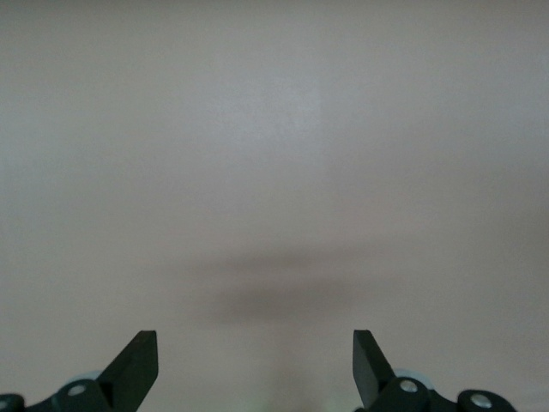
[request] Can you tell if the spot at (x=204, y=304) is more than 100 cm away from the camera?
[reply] no
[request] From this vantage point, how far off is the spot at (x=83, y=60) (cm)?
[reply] Looks like 60.3 cm.
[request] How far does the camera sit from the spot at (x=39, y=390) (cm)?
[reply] Maybe 68.3 cm.
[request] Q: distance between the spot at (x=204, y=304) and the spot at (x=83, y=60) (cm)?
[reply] About 51.0 cm apart.
